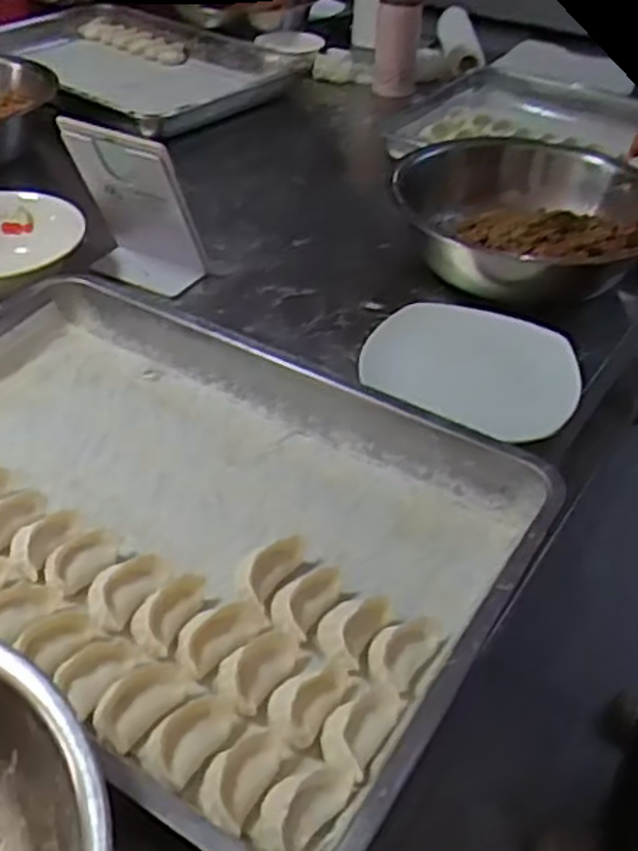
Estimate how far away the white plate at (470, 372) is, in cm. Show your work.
Edges: (374, 329), (577, 409)
True size ≈ 18.6 cm
Apparent size = √((577 − 374)² + (409 − 329)²) = 218 px
Focal length ≈ 830 px
Distance from the camera = focal length × true size / apparent size = 830 × 18.6 / 218 = 70.8 cm
